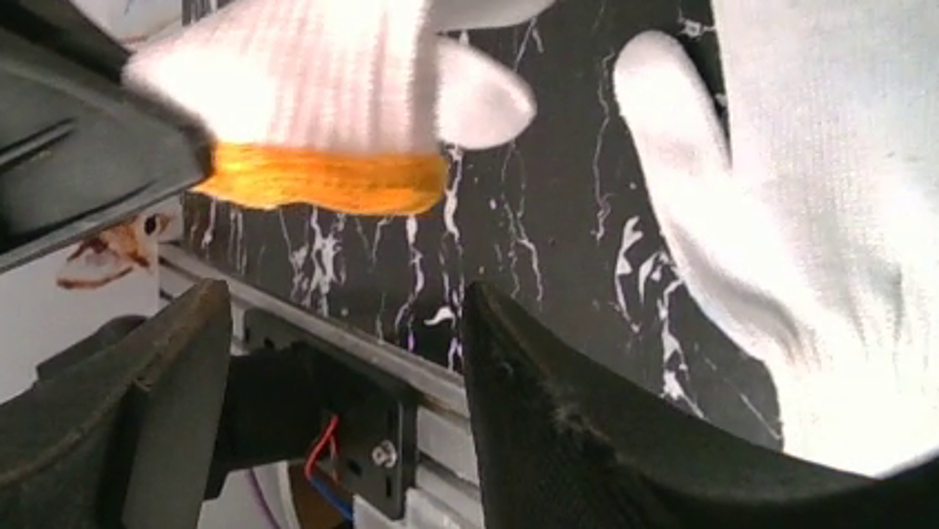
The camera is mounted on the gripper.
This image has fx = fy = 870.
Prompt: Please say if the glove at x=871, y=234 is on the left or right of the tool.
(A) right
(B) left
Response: A

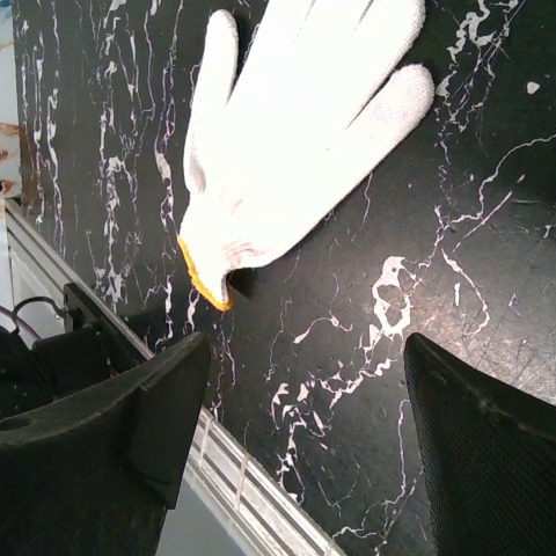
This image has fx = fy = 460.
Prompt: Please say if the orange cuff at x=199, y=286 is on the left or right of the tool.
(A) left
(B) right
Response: A

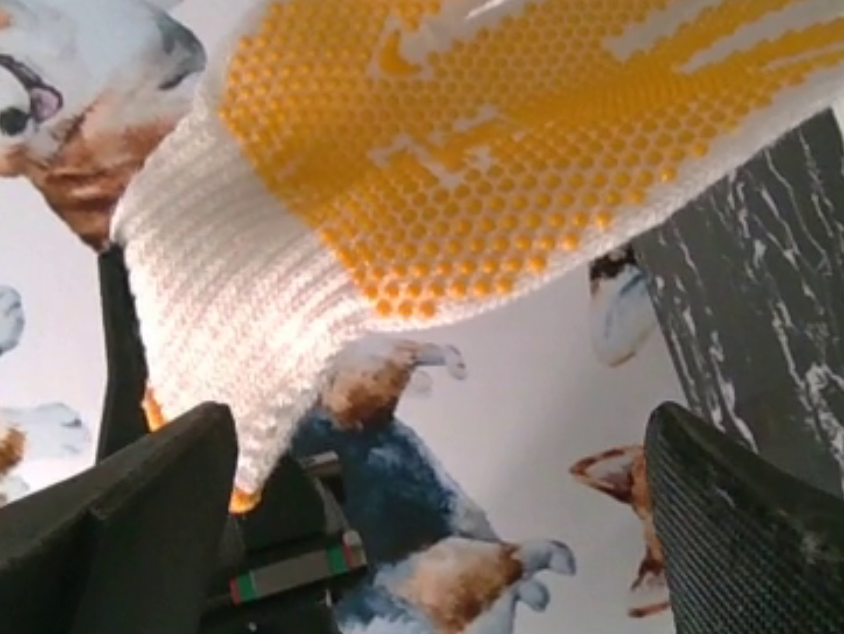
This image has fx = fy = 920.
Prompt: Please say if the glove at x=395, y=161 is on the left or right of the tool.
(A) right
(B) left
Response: B

